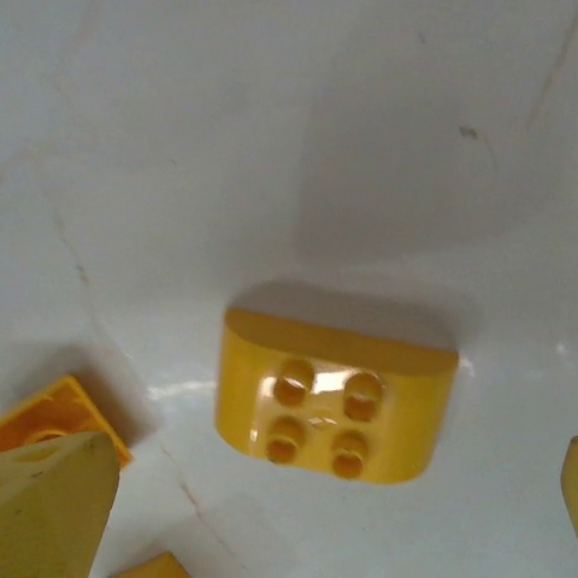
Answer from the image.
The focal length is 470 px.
**What would you say the width of the rounded four-stud brick is? Give it in millimeters. Write numbers in words.**
thirty-five millimetres

**What is the longest dimension of the rounded four-stud brick? Give it in millimeters. Write numbers in words.**
fifty-eight millimetres

**Tell me the distance from the viewpoint to the rounded four-stud brick. Give it in millimeters. Write numbers in words.**
one hundred twelve millimetres

